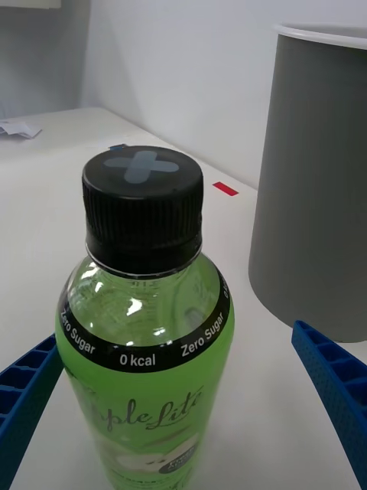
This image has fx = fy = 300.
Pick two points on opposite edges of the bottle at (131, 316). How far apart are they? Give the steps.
True span ≈ 5.7 cm
Opposite edges: (58, 303), (233, 336)
Span in the image = √((233 − 58)² + (336 − 303)²) = 178 px
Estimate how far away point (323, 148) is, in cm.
18.5
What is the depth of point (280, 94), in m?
0.203
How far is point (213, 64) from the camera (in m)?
0.469
